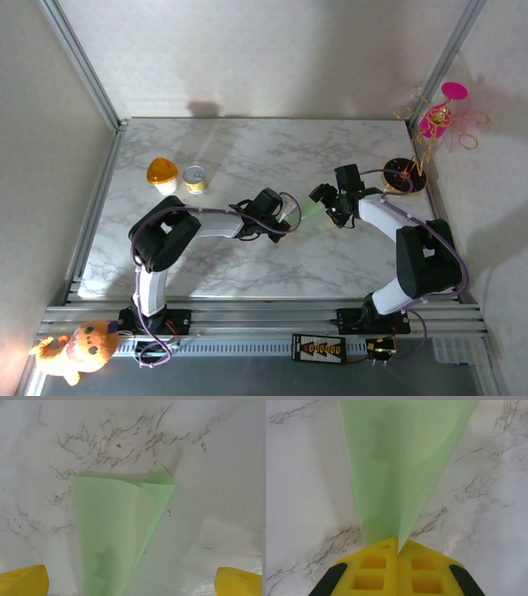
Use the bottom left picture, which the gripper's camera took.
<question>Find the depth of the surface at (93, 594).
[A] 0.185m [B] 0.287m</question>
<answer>[A]</answer>
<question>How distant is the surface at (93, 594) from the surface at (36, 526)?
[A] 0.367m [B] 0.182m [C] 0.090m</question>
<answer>[C]</answer>
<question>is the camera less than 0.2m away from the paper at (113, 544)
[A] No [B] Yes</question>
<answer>[B]</answer>
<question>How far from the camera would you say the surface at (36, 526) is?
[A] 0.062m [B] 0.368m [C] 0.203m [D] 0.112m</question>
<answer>[C]</answer>
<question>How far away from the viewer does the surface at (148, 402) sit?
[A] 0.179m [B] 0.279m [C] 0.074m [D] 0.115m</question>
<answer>[D]</answer>
